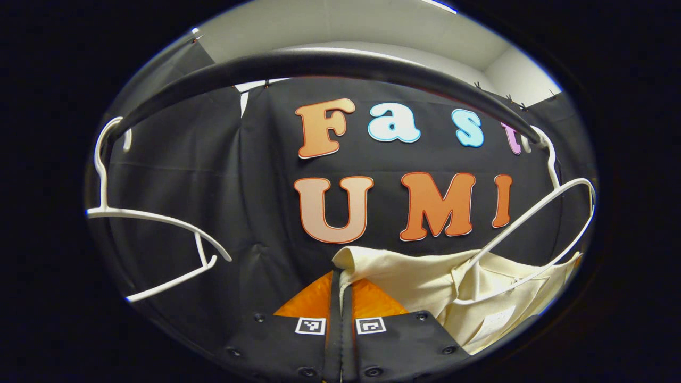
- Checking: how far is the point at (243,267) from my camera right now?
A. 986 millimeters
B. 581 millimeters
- B.
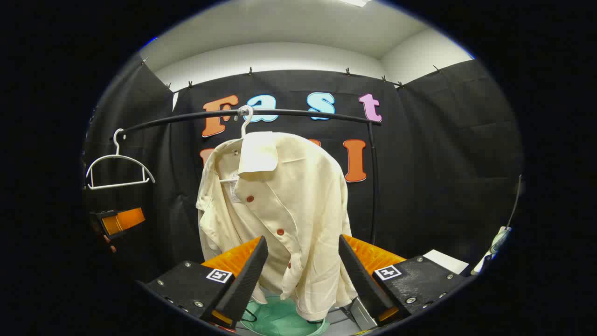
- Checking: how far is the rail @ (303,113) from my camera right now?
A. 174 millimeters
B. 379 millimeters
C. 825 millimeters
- B.
